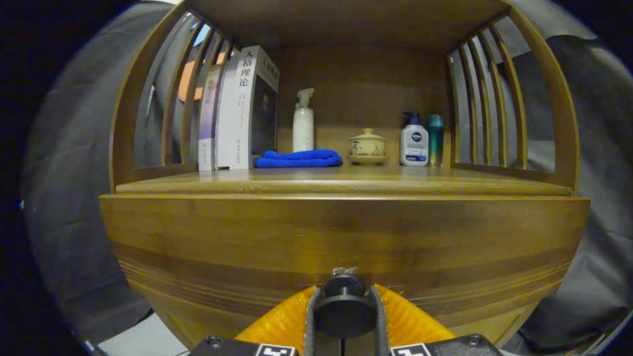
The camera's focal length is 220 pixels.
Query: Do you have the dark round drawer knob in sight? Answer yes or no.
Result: yes
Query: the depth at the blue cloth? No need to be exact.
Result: 358 mm
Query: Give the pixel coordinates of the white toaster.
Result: no white toaster in view
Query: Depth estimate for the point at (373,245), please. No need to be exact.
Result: 132 mm
